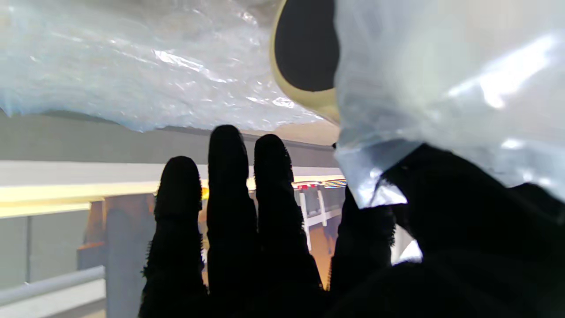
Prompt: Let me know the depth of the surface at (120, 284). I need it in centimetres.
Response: Close to 37.1cm.

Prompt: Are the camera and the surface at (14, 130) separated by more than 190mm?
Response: Yes.

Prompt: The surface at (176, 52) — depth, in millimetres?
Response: 191mm, roughly.

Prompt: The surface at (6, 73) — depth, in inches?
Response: Approximately 9.1in.

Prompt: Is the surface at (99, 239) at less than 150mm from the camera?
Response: No.

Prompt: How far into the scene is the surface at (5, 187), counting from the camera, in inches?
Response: About 11.6in.

